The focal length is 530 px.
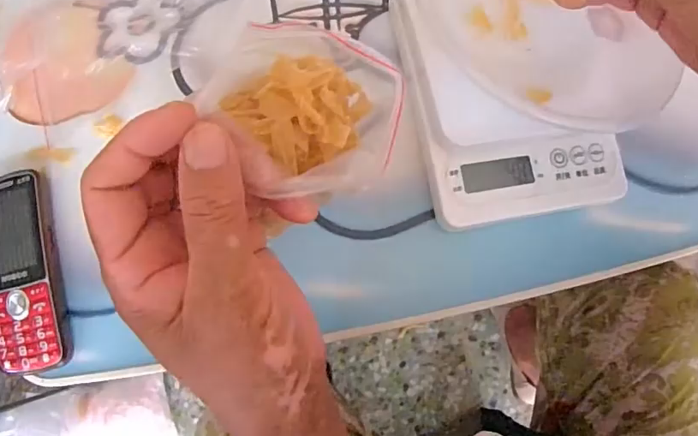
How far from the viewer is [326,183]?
0.197 m

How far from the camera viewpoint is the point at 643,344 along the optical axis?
360mm

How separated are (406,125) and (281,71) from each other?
129 millimetres

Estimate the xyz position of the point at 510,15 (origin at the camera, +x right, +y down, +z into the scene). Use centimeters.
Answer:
(10.2, -13.0, 31.0)

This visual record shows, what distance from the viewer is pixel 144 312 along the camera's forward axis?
17.8cm

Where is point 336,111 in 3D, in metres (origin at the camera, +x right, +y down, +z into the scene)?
(-0.006, -0.046, 0.225)

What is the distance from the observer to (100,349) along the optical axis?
29.8cm

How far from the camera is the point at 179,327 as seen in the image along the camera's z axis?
0.582 feet

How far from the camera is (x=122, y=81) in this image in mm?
317

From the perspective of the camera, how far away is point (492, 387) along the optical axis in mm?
830

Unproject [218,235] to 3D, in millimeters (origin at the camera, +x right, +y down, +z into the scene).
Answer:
(-43, 6, 171)

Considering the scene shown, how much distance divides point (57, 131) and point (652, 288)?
1.488ft

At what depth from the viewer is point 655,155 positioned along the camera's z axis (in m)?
0.359

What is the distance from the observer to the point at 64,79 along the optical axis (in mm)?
315
